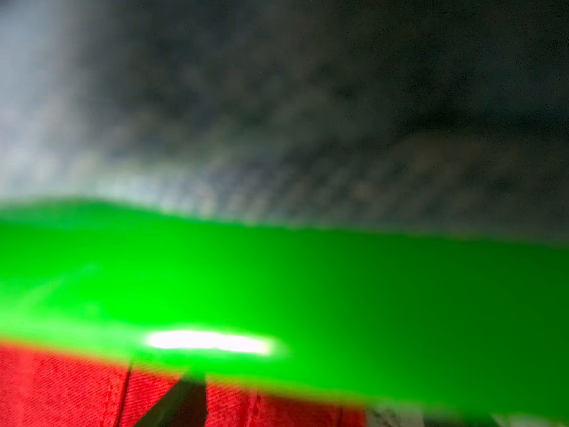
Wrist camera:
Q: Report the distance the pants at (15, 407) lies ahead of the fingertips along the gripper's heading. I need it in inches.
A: 1 inch
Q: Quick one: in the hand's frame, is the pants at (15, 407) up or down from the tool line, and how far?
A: down 4.9 cm
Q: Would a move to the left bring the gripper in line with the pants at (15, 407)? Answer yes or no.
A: yes
